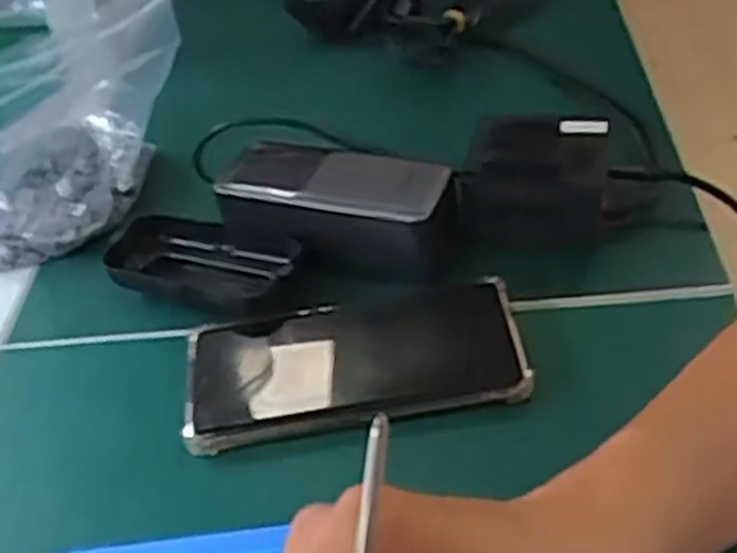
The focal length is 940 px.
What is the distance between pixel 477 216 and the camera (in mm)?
514

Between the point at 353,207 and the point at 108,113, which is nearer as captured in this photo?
the point at 353,207

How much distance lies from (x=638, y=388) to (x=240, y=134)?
27.1cm

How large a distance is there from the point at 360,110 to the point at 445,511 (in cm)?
58.5

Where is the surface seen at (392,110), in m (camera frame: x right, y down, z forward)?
(0.020, -0.137, 0.776)

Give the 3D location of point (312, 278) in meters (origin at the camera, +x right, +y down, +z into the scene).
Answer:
(-0.032, 0.001, 0.540)

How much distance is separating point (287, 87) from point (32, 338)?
346mm

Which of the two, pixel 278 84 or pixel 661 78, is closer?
pixel 661 78

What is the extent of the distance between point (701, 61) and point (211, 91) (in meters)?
0.418

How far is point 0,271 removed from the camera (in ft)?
1.922

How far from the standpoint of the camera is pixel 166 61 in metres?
0.548

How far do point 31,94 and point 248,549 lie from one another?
0.260 m

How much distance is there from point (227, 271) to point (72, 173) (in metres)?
0.137

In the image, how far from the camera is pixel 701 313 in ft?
1.617

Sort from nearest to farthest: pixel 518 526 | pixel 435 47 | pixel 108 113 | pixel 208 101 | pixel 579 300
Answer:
pixel 518 526 < pixel 579 300 < pixel 108 113 < pixel 435 47 < pixel 208 101

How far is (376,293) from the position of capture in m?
0.509

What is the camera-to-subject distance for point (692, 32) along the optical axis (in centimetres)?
51.4

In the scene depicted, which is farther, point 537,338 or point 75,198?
point 75,198

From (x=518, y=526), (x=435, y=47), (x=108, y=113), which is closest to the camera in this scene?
(x=518, y=526)

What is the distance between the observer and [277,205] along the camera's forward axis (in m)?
0.522

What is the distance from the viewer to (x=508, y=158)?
20.01 inches

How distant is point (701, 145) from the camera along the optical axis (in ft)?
1.939

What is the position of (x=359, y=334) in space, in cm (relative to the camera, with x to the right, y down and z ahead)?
(-0.5, 3.0, 48.2)
